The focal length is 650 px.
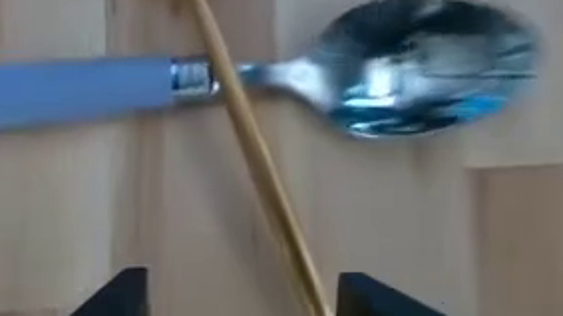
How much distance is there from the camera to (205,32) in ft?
0.529

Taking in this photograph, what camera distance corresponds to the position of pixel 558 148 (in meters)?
0.162

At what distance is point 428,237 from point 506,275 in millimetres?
20

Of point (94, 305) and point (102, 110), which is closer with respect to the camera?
point (94, 305)

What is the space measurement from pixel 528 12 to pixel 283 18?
59 millimetres

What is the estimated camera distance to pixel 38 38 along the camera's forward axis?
16.1cm

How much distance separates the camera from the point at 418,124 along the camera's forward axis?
15.5 centimetres

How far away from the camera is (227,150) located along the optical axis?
15.9cm

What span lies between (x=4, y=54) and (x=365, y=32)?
90mm

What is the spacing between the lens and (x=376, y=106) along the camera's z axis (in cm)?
15.4

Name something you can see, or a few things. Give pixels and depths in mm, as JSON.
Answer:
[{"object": "gold utensil", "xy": [265, 171], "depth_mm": 157}, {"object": "purple-handled spoon", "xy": [187, 74], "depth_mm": 157}]

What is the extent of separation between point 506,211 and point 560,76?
3.5 cm

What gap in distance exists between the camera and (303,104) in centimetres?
16.1

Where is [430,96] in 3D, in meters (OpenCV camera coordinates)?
(0.033, -0.014, 0.154)

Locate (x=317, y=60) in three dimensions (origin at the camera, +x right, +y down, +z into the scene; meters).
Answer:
(0.008, -0.023, 0.157)

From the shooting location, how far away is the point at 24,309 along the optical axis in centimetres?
15.1
